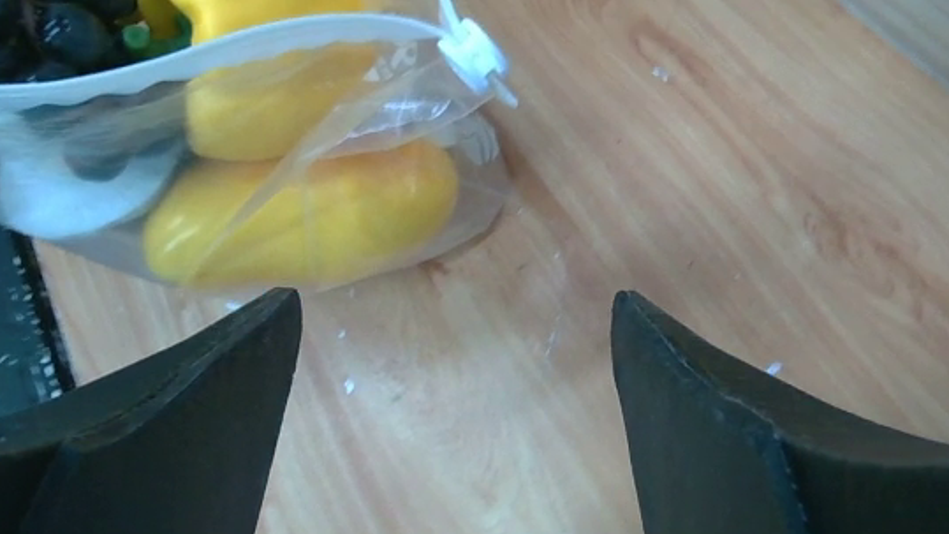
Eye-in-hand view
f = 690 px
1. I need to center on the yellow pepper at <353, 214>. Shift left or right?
left
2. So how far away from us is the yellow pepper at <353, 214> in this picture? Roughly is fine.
0.24 meters
